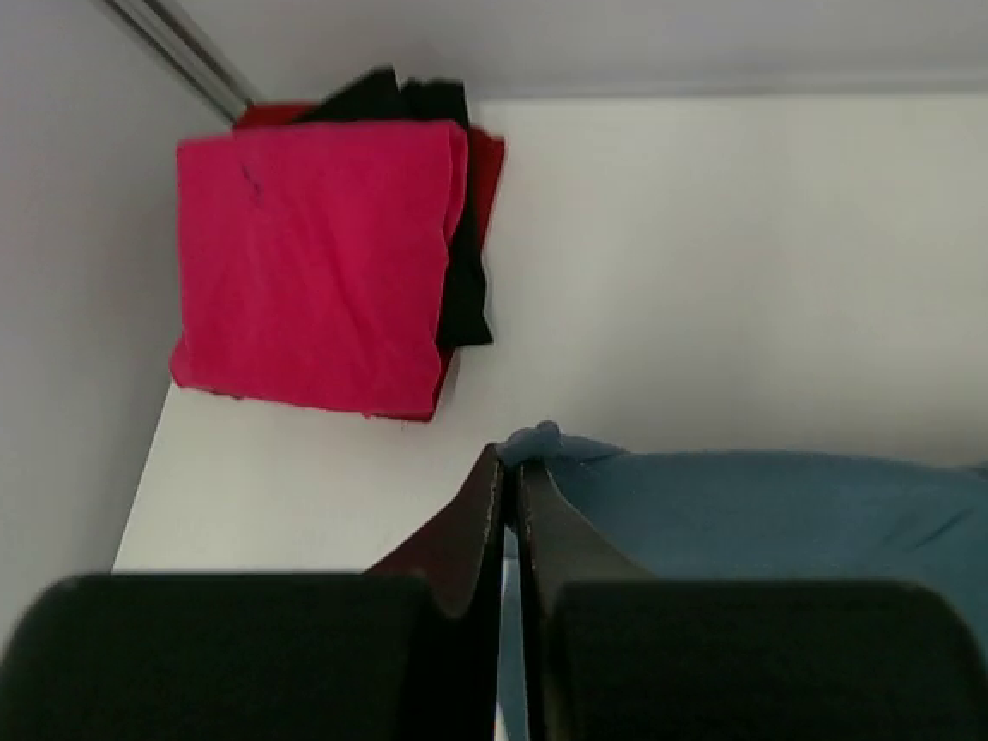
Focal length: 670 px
Input: To pick up the folded magenta t-shirt @ column 314, row 270, how wide is it across in centimetres? Leave out the unit.
Output: 17.2
Input: Report the point-to-point distance between the black t-shirt @ column 462, row 289 and the folded magenta t-shirt @ column 314, row 270. Report lengths in centimetres. Leave out the unit.
Output: 9.0
Input: The black t-shirt @ column 462, row 289 is how far from the camera in centimetres? Leave out the unit.
Output: 42.3
Input: what depth is the folded magenta t-shirt @ column 314, row 270 at
Report lengths in centimetres. Leave out the unit.
Output: 39.7
